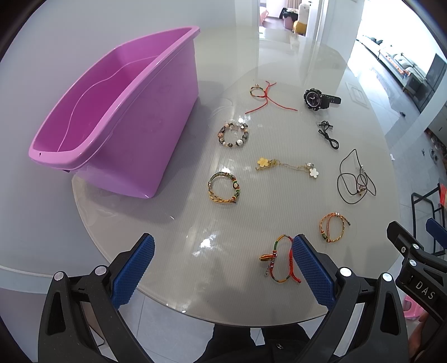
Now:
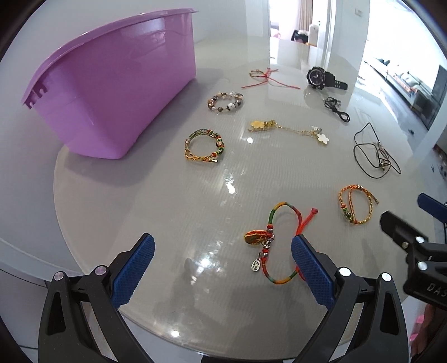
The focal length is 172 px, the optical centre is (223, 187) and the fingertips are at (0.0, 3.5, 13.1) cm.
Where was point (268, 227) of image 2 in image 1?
[273, 252]
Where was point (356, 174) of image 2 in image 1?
[337, 202]
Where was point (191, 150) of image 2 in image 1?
[214, 192]
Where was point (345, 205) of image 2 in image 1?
[323, 230]
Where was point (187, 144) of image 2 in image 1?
[210, 186]
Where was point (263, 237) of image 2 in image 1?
[270, 258]
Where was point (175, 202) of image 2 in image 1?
[209, 237]
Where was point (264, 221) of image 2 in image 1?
[270, 247]
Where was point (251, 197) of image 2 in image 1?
[261, 230]
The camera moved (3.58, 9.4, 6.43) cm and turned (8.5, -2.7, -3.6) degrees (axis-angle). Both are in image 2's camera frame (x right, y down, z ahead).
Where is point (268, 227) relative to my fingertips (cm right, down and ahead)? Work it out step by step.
Match in image 1: (273, 252)
Lens distortion: too large to triangulate
Depth ≈ 13.9 cm
Right of the camera ≈ 3.8 cm
Down from the camera ≈ 3.5 cm
Offset = (right, down, depth) - fingertips = (3.8, 3.5, 13.9) - (0.0, 3.5, 13.1) = (3.8, 0.0, 0.8) cm
Between the fingers? maybe
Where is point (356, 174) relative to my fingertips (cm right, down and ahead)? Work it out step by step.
Match in image 1: (337, 202)
Lens distortion: too large to triangulate
Depth ≈ 17.3 cm
Right of the camera ≈ 17.3 cm
Down from the camera ≈ -1.7 cm
Offset = (right, down, depth) - fingertips = (17.3, -1.7, 17.3) - (0.0, 3.5, 13.1) = (17.3, -5.2, 4.2) cm
Between the fingers? no
